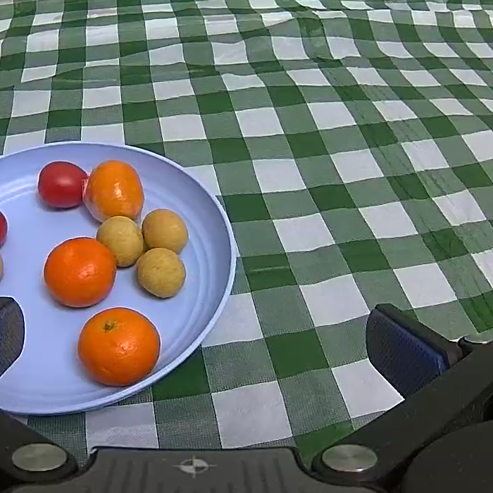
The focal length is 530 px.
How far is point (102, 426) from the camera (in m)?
0.23
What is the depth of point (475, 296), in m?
0.28
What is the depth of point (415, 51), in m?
0.53
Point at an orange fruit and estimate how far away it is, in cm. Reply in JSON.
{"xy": [120, 343], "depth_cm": 22.9}
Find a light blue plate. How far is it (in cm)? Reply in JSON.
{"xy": [49, 381], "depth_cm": 24.5}
